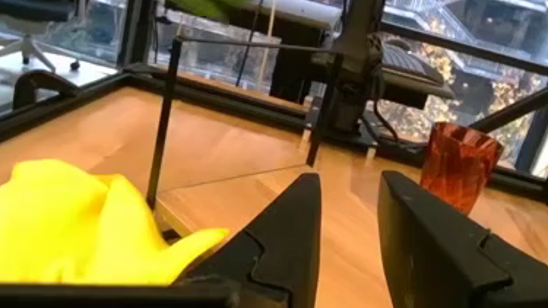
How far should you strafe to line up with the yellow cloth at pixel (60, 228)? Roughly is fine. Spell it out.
Seven inches left
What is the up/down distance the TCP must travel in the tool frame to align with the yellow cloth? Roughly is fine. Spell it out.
Five inches down
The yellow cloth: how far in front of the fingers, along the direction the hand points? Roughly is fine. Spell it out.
Seven inches
